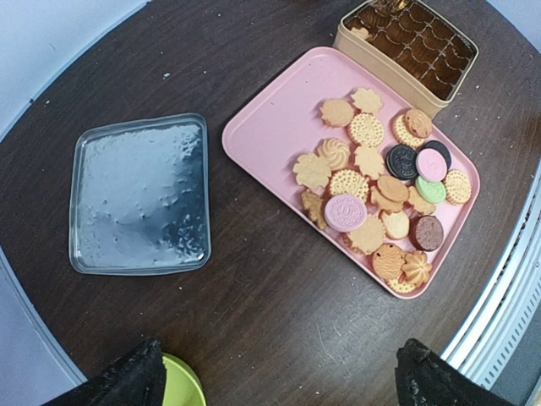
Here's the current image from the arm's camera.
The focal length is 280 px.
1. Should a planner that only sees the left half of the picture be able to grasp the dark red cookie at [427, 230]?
No
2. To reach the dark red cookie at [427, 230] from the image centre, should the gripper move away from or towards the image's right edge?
Towards
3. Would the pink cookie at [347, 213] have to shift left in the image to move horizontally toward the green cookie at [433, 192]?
No
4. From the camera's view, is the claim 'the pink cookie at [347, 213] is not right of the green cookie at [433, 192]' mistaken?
No
